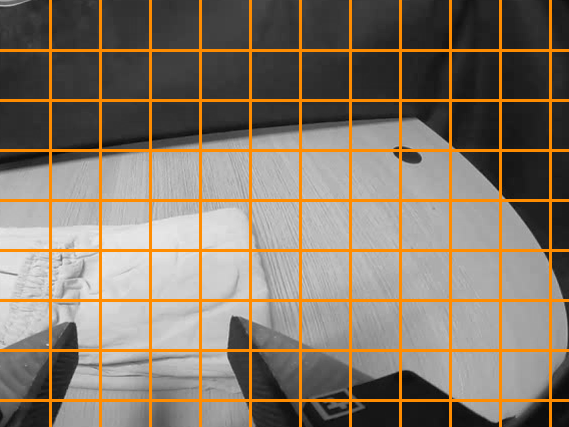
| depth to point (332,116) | 60.2 centimetres. |
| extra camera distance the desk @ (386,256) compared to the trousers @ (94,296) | 12.0 centimetres. |
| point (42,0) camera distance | 25.1 centimetres. |
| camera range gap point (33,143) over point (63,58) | 8.8 centimetres. |
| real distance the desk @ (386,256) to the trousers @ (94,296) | 33.2 centimetres. |
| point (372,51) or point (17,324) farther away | Point (372,51). |
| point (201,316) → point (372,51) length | 55.9 centimetres. |
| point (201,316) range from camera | 26.4 centimetres. |
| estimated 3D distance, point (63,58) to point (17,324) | 41.6 centimetres. |
